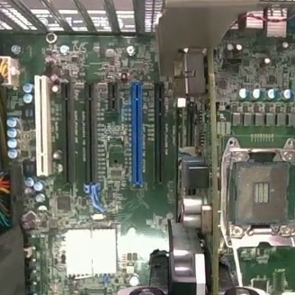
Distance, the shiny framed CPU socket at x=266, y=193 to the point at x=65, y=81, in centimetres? Around 21.0 cm.
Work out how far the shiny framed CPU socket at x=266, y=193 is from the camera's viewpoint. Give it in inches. Around 12.8 in.
